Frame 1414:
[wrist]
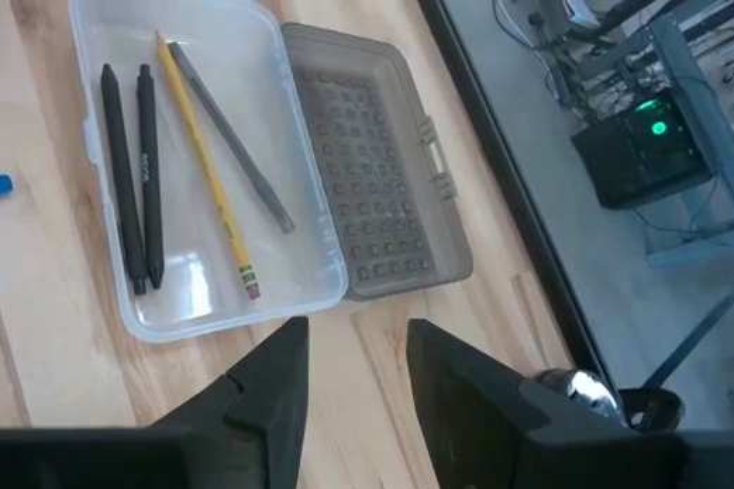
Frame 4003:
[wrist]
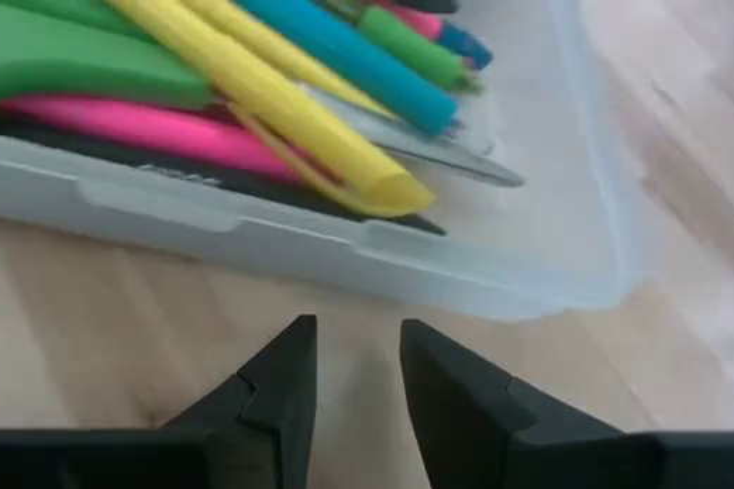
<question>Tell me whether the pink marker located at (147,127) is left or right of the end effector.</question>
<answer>Left.</answer>
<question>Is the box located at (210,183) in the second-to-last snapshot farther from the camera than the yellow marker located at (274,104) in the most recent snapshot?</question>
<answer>Yes.</answer>
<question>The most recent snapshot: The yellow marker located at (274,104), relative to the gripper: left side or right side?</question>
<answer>Left.</answer>
